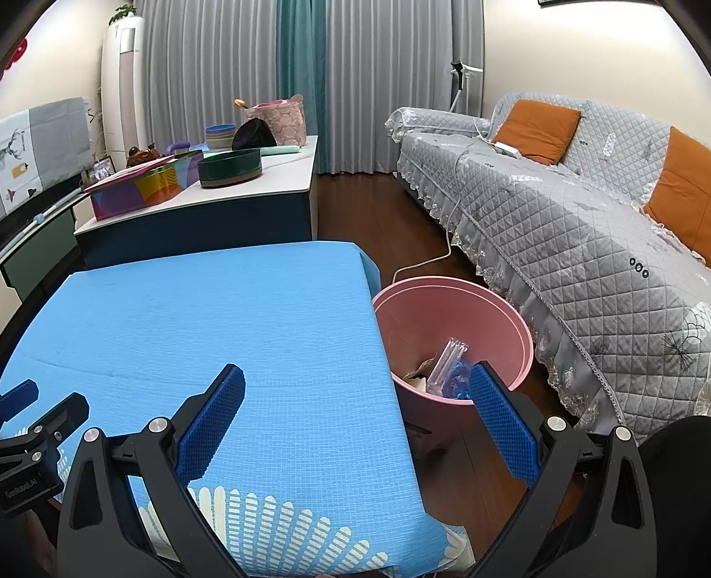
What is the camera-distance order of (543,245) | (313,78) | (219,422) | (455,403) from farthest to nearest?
(313,78)
(543,245)
(455,403)
(219,422)

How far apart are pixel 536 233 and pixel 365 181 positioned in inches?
65.81

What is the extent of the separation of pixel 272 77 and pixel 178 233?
1.956 meters

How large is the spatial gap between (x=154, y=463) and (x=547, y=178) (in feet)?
3.248

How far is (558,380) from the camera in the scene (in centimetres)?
47.5

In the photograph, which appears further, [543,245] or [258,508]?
[543,245]

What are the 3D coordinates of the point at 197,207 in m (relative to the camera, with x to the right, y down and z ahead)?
(-0.281, -0.145, 0.424)

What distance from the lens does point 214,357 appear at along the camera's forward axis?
0.277 metres

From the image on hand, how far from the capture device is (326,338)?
1.004ft

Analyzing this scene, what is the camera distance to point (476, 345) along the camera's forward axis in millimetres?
466

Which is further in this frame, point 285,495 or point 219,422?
point 285,495

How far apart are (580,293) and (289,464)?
22.61 inches

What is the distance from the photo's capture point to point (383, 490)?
172 mm

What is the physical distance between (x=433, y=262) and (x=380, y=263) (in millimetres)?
209

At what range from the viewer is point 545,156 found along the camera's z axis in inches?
38.59

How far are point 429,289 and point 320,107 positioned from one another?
78.99 inches

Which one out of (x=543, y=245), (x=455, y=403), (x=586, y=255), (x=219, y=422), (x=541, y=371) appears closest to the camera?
(x=219, y=422)

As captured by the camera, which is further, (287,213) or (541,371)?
(541,371)

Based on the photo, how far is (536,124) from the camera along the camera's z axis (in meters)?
1.022

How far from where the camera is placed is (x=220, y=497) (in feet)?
0.512

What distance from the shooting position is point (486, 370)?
9.9 centimetres

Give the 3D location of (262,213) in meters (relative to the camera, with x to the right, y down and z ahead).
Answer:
(-0.161, -0.131, 0.450)

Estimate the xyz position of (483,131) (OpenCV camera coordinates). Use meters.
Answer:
(0.874, -1.082, 1.534)
